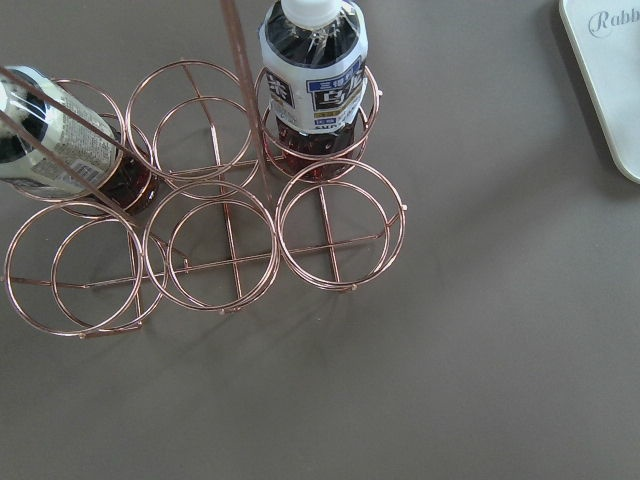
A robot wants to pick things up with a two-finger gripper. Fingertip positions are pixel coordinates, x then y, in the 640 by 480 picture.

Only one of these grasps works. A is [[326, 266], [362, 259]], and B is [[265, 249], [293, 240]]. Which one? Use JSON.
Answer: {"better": "B", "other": "misses"}

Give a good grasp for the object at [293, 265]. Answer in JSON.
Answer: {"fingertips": [[242, 240], [345, 274]]}

